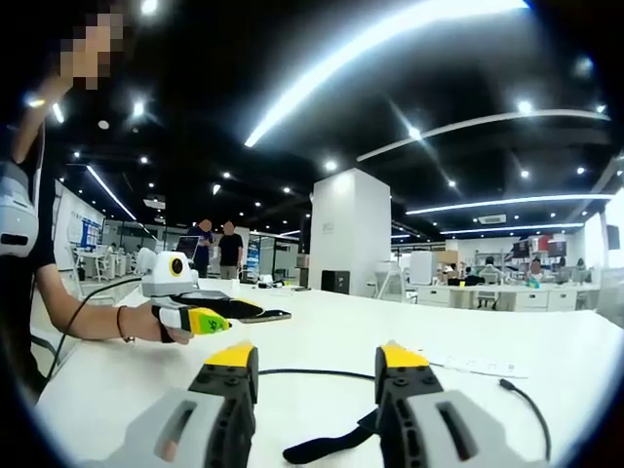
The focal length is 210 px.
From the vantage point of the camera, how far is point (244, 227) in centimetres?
514.2

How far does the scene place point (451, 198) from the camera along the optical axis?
369.1 centimetres

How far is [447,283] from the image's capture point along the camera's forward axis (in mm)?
1981

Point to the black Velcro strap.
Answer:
(327, 444)

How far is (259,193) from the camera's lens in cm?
431.7

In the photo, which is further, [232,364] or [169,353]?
[169,353]

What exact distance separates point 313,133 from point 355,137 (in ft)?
1.894

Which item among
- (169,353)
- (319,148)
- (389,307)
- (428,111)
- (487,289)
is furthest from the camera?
(319,148)

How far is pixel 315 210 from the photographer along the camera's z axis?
141.60 inches

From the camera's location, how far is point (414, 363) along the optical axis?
3.01 inches

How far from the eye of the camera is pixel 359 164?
314.0cm

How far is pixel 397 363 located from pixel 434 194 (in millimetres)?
4573

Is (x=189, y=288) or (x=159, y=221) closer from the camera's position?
(x=189, y=288)

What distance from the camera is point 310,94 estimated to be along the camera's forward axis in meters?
1.801

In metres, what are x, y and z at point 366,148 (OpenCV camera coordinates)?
(0.761, -1.462, 2.691)

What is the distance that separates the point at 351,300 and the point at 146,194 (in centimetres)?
563.0

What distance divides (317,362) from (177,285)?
24.8cm

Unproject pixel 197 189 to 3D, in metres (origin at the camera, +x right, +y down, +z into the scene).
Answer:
(-2.660, -1.344, 4.014)
